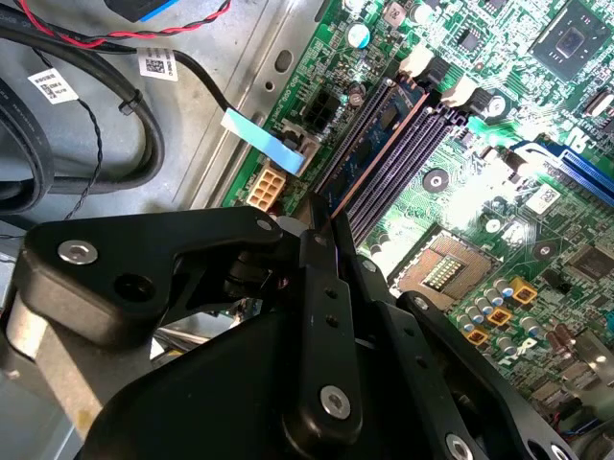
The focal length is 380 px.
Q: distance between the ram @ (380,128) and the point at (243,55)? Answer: That's roughly 6.8 cm.
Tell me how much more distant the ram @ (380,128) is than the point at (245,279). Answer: The ram @ (380,128) is farther by 3.7 cm.
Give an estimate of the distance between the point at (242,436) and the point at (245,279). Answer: roughly 5.3 cm
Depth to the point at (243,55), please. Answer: The point at (243,55) sits about 16.0 cm away.
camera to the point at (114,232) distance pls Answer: Estimated at 7.7 cm.
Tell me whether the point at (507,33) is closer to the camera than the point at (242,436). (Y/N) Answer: N
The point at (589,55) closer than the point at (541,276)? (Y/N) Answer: Y
